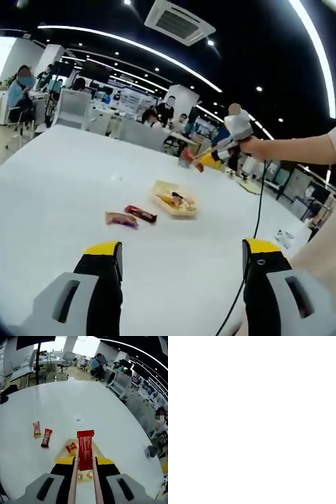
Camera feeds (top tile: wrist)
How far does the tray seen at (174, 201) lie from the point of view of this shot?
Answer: 53.7 cm
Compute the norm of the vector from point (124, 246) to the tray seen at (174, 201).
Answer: 28.1 cm
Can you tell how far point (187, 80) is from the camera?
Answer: 487.5 cm
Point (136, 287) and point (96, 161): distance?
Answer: 54.0 cm
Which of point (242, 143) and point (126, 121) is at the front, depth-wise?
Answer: Point (242, 143)
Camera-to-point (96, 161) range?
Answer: 61.0 cm
